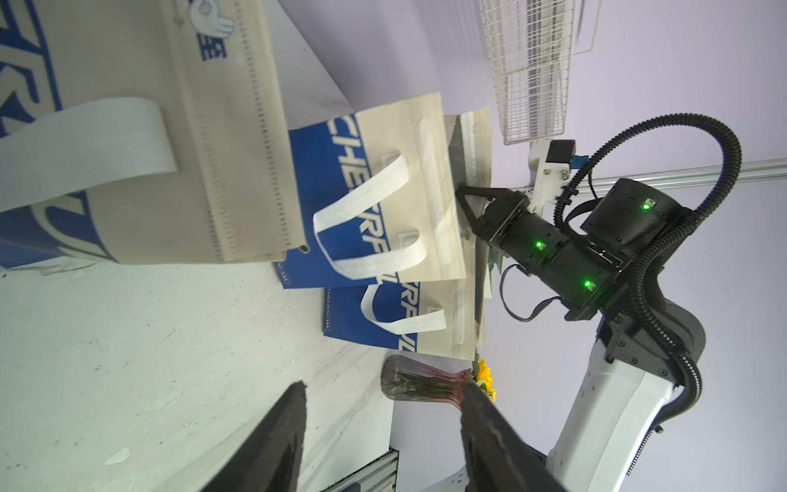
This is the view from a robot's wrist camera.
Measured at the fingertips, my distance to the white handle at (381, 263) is 19.4 cm.
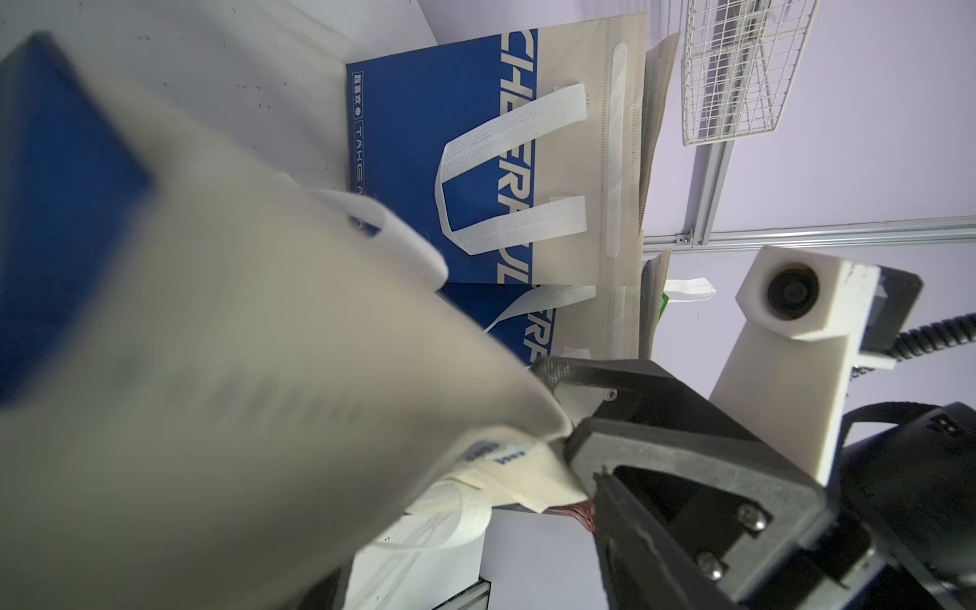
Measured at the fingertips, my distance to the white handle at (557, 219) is 20.5 cm.
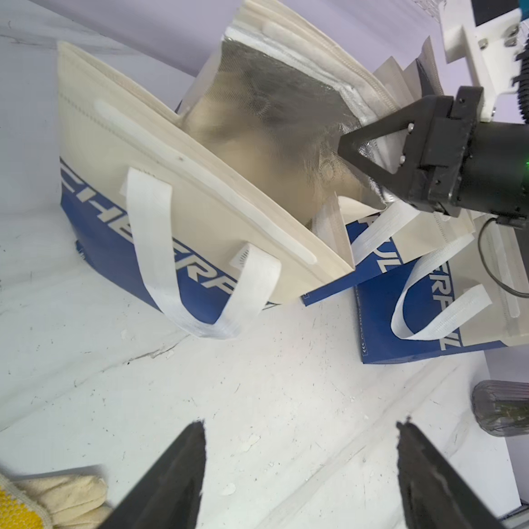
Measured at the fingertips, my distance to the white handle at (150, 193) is 13.9 cm.
